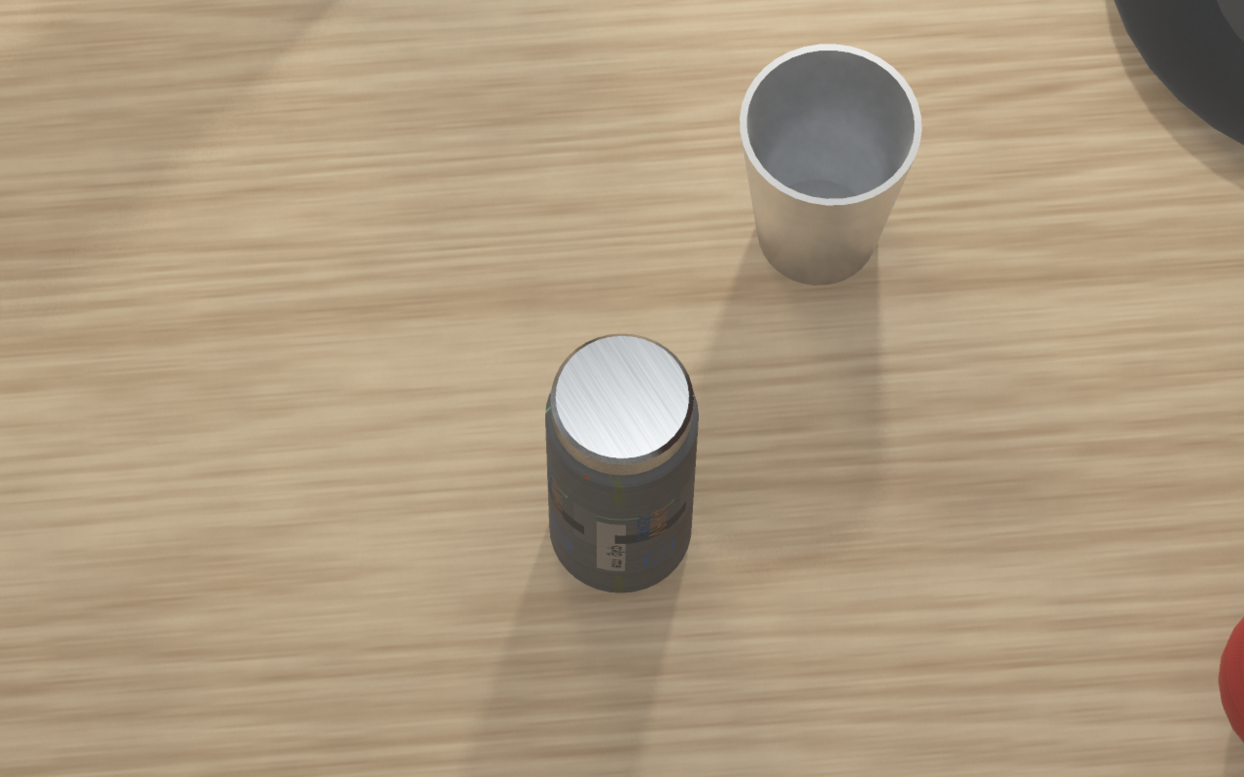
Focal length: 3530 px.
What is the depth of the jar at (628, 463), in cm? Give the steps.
Real size: about 5.9 cm
Edge pixels: (547, 463), (695, 463)
Size in pixels = 695 - 547 = 148 px
Distance from the camera = focal length * real size / size in pixels = 3530 * 5.9 / 148 = 140.7 cm
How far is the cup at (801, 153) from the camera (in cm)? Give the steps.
Real size: about 7.3 cm
Edge pixels: (740, 126), (897, 195)
Size in pixels = sqrt((897 - 740)^2 + (195 - 126)^2) = 171 px
Distance from the camera = focal length * real size / size in pixels = 3530 * 7.3 / 171 = 150.7 cm
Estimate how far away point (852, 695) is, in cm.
150.5
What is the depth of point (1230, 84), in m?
1.61
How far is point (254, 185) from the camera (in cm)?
160.0
